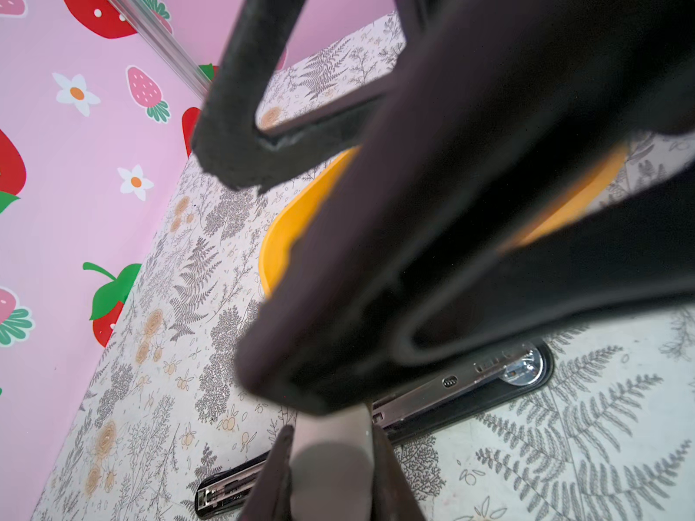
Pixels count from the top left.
Tell me by how much the surface at (x=133, y=357) is farther from the camera than the stapler at pixel (x=448, y=389). Tell me briefly.
22.1 cm, approximately.
What's the spatial distance between the surface at (x=127, y=361) and the stapler at pixel (x=448, y=389)? Tell me briefly.
About 45.1 cm.
how much farther is the surface at (x=127, y=361) compared to the surface at (x=171, y=422)
Tell me briefly.
by 9.1 cm
What's the range from the camera to the surface at (x=10, y=292)? Tell me briefly.
Roughly 39.2 cm.
How far off is the surface at (x=49, y=313) from whoever took this picture? Tell me briefly.
42.4 cm.
